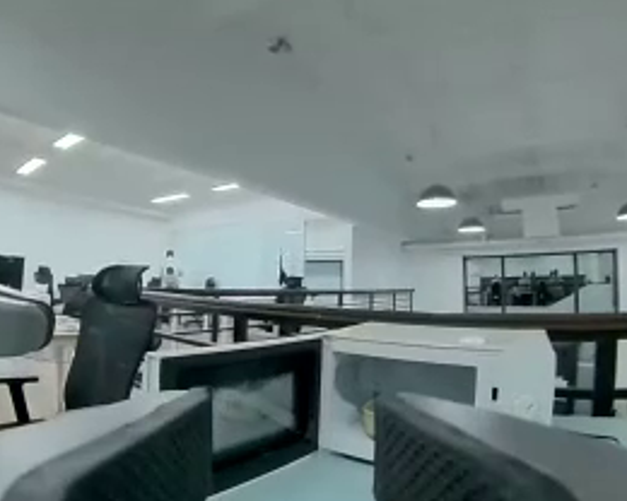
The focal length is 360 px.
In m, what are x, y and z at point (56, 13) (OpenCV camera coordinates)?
(-1.837, -1.664, 1.931)

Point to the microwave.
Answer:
[432,386]

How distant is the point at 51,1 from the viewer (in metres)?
1.875

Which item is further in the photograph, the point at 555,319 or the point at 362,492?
the point at 555,319

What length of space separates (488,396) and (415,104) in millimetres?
4321

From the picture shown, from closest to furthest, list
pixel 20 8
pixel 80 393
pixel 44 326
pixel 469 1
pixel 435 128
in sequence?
pixel 44 326 < pixel 80 393 < pixel 20 8 < pixel 469 1 < pixel 435 128

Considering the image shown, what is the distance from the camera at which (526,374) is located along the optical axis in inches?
19.54

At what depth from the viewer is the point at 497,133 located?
472.5 cm

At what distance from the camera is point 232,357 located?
0.547 metres

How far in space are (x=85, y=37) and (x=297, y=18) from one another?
5.978 ft

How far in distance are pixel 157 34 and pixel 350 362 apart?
3.020 metres

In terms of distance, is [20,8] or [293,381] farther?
[20,8]

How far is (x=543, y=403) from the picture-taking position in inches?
18.65

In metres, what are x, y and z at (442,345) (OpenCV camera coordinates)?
(0.220, 0.165, 0.605)

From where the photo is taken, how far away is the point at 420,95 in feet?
13.243

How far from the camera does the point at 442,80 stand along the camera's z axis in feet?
12.291

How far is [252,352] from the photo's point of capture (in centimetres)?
57.6

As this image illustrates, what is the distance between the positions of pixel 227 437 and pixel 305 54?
143.72 inches
